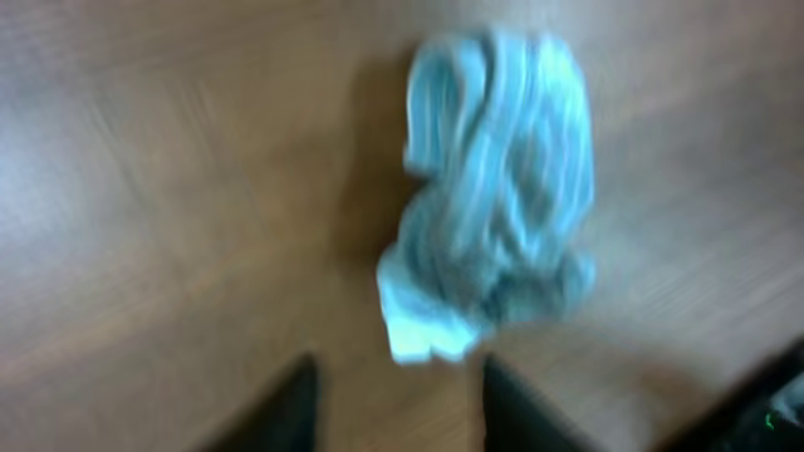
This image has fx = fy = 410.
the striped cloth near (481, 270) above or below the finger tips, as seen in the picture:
Above.
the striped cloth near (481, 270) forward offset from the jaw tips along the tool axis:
10.9 cm.
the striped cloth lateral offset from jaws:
Right 4.1 cm.
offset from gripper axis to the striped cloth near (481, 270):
Right 4.1 cm and down 4.1 cm.
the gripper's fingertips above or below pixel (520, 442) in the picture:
Above.
